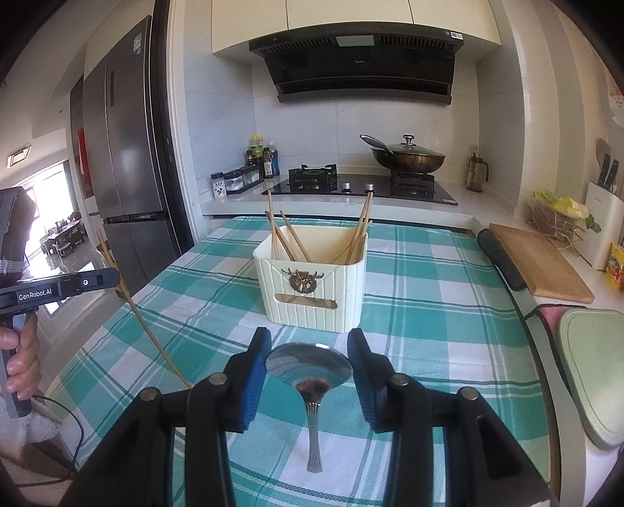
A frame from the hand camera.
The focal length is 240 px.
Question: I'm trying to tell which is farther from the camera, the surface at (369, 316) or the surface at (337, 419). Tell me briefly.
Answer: the surface at (369, 316)

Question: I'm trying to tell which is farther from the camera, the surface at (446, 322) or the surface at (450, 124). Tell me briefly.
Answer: the surface at (450, 124)

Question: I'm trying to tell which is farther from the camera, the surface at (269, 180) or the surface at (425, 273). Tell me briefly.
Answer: the surface at (269, 180)

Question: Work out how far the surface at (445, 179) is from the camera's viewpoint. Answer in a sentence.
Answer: The surface at (445, 179) sits about 107.3 centimetres away.

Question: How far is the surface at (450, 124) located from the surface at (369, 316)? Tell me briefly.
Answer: Close to 117.0 centimetres.

